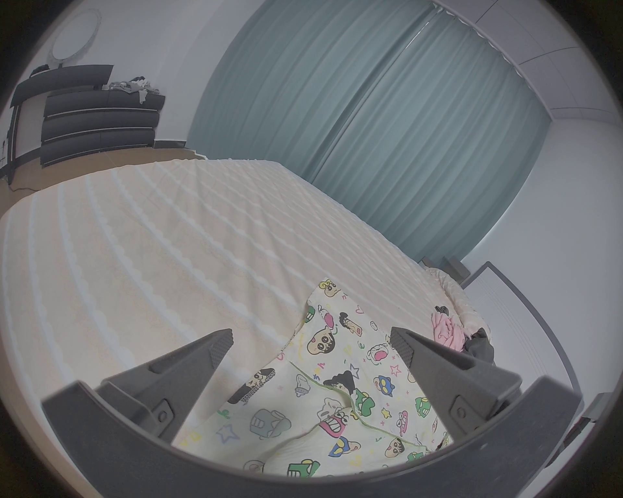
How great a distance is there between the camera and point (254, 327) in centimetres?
22.2

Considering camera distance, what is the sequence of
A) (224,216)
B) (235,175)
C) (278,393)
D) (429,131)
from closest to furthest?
1. (278,393)
2. (224,216)
3. (235,175)
4. (429,131)

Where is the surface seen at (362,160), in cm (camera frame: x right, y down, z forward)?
(42.7, -72.7, 125.1)

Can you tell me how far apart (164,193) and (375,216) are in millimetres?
1450

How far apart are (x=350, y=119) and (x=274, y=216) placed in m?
1.217

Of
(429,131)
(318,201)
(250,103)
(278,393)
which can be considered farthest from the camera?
(250,103)

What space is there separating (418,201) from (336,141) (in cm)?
86.3

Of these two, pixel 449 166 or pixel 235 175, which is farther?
pixel 449 166

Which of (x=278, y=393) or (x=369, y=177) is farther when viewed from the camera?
(x=369, y=177)

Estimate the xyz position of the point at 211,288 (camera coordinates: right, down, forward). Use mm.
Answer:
(-150, 61, 229)

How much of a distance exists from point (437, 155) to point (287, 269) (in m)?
1.544

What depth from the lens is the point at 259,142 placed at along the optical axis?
1.360 meters

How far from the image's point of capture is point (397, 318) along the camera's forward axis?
17.25 inches

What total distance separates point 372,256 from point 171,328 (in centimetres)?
71.1

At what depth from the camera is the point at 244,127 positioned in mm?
1321

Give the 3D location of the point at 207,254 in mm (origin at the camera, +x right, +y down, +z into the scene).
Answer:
(-181, 10, 270)

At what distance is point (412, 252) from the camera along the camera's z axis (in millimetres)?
1465

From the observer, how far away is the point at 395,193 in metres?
1.299

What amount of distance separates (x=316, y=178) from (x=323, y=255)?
3.650 feet

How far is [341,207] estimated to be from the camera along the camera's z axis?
1091mm

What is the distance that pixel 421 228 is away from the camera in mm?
1355

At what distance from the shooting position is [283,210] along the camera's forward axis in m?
0.568

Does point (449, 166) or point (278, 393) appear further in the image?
point (449, 166)
